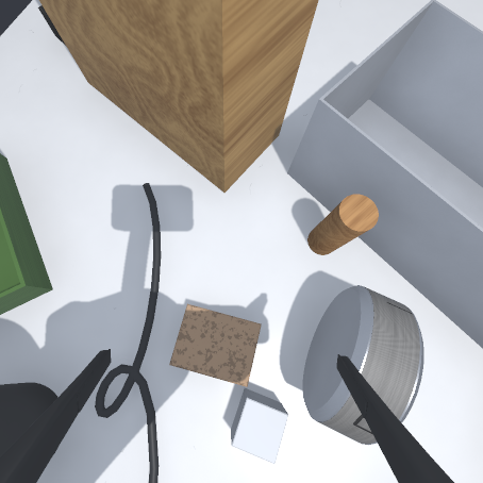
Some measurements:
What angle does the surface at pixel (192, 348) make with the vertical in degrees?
90°.
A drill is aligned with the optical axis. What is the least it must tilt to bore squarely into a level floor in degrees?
14°.
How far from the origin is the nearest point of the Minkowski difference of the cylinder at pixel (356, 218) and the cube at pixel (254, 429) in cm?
11 cm.
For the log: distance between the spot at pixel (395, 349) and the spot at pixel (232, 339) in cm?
11 cm.
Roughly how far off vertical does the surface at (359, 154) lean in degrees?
0°.
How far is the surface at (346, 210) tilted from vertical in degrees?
89°.
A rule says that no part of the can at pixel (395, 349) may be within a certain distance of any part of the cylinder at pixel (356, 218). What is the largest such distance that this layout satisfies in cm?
3 cm.
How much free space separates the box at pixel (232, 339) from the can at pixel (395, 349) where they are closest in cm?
4 cm.
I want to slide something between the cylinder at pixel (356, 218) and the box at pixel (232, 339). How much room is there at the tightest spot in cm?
7 cm.
